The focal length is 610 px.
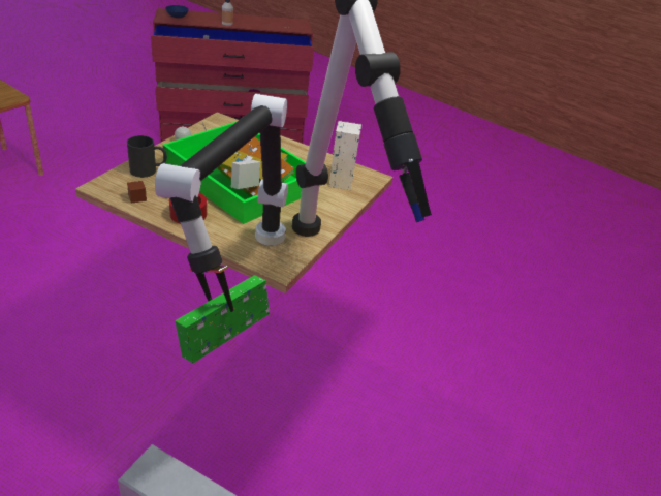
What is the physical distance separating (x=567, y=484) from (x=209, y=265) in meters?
1.764

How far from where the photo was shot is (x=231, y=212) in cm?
176.5

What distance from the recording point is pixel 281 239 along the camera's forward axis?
66.22 inches

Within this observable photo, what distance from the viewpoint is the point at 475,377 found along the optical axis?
2.622 metres

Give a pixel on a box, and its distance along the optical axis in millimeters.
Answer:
(245, 174), 1763 millimeters

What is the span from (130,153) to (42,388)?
1.081 metres

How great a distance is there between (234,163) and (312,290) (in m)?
1.297

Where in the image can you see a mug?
[143,156]

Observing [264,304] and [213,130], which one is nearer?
[264,304]

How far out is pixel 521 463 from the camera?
2.306 meters

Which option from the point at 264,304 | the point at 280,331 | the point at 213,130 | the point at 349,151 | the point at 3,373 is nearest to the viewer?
the point at 264,304

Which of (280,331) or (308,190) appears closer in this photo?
(308,190)

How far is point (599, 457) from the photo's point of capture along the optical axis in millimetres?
2369

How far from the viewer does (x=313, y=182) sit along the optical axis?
5.349 ft

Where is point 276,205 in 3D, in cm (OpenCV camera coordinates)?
(-14.3, -11.3, 161.2)

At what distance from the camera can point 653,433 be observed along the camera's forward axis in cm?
249.1

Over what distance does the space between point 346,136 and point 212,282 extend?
1.330 metres

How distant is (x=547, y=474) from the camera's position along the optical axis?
89.77 inches

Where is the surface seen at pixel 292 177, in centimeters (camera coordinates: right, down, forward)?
(-12.2, -22.9, 197.4)
